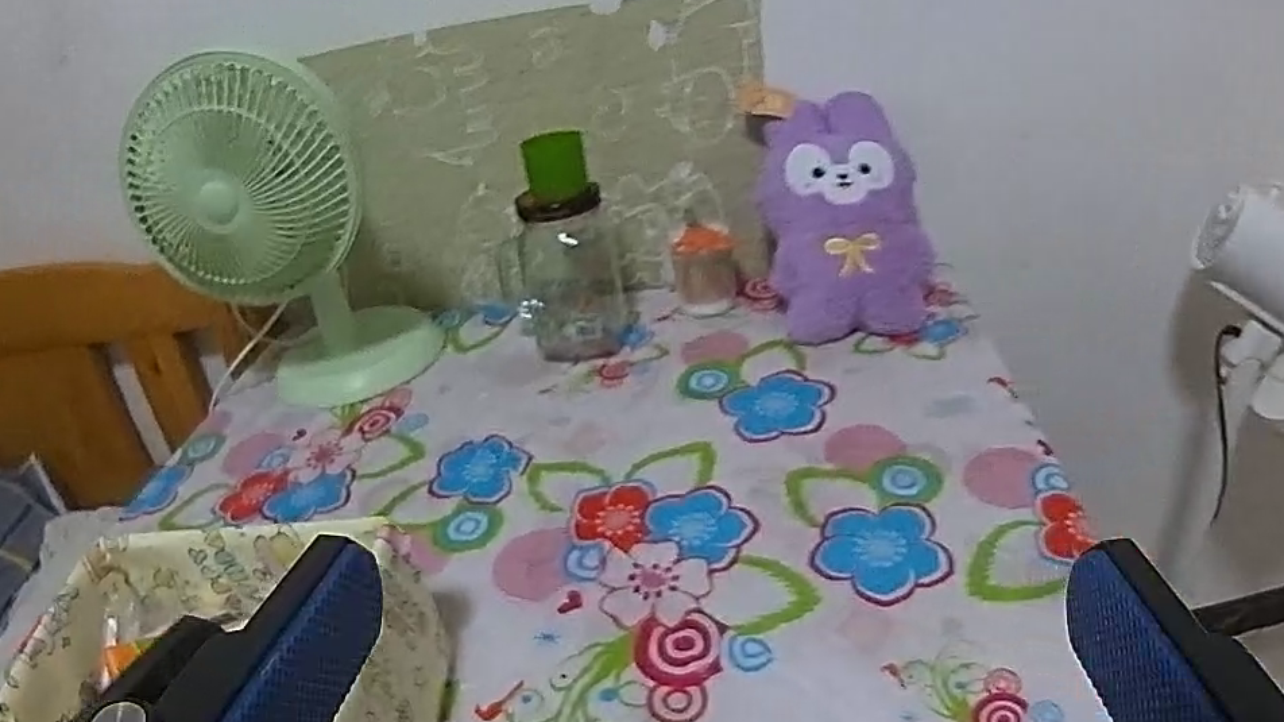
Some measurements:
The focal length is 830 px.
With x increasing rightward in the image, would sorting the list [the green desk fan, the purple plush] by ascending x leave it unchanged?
Yes.
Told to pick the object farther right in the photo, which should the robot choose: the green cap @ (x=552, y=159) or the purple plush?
The purple plush.
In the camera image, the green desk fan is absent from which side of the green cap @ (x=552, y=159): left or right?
Right.
